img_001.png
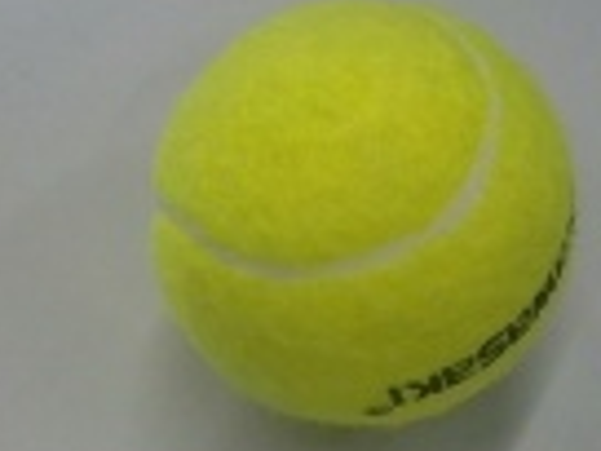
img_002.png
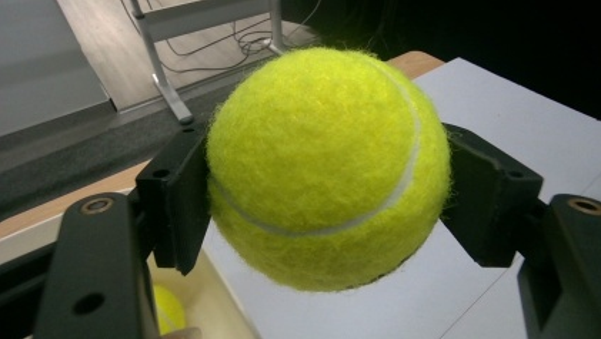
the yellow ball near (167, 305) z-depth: 0.236 m.
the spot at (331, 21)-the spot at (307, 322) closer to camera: The spot at (307, 322).
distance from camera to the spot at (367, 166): 0.074 m.
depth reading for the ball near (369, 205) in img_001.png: 0.122 m.
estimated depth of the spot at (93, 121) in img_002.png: 1.575 m.
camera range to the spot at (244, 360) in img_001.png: 0.135 m.
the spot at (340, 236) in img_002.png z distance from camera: 0.075 m.
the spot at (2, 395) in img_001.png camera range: 0.166 m.
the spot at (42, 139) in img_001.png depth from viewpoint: 0.195 m.
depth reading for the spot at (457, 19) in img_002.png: 1.278 m.
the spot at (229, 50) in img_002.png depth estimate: 2.115 m.
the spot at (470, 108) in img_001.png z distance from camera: 0.128 m.
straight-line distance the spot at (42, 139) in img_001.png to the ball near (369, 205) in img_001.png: 0.095 m.
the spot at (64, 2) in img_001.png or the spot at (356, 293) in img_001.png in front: The spot at (356, 293) in img_001.png.
